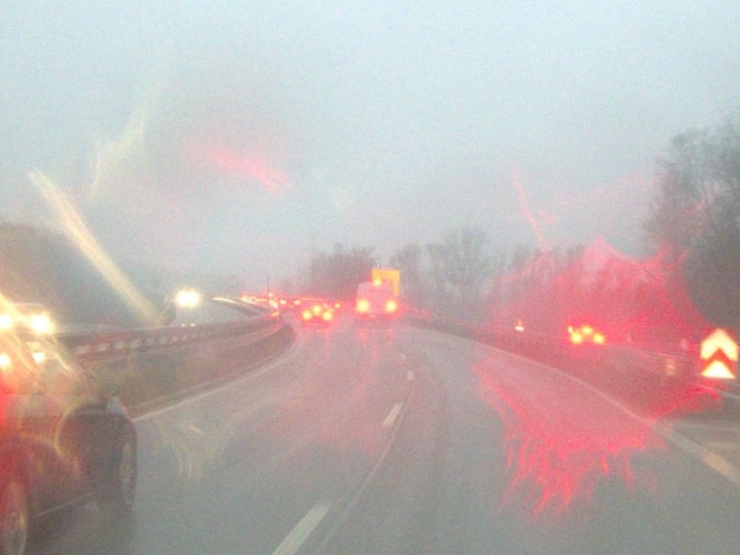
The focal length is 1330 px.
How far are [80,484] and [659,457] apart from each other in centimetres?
1318

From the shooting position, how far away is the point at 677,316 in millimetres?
20752

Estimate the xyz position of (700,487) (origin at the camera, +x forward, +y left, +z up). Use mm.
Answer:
(20442, -5187, -3158)

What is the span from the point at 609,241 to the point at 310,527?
12.3 metres

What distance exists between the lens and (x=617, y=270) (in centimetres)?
2090

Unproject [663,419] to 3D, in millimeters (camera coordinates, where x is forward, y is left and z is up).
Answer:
(20631, -4633, -2154)

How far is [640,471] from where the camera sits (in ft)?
67.8

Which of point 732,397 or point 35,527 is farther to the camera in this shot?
point 732,397

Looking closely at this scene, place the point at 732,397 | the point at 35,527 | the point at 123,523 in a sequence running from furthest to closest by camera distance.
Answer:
the point at 732,397
the point at 123,523
the point at 35,527

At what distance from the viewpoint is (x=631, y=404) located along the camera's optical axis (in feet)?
68.6

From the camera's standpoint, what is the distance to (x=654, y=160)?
2072 cm

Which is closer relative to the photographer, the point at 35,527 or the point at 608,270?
the point at 35,527

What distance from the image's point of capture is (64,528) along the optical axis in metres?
8.99

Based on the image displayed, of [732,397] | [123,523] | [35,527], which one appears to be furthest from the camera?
[732,397]

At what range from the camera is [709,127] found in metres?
20.5

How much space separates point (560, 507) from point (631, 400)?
10.8 metres

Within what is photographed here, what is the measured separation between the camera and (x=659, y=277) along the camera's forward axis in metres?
20.7

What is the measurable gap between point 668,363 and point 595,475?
81.4 inches

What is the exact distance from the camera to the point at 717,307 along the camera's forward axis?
20.6 m

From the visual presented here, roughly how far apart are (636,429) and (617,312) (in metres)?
1.82

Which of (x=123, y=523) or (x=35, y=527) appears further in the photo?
(x=123, y=523)

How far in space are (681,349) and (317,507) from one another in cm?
1159

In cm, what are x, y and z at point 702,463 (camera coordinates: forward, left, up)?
(2050, -525, -280)
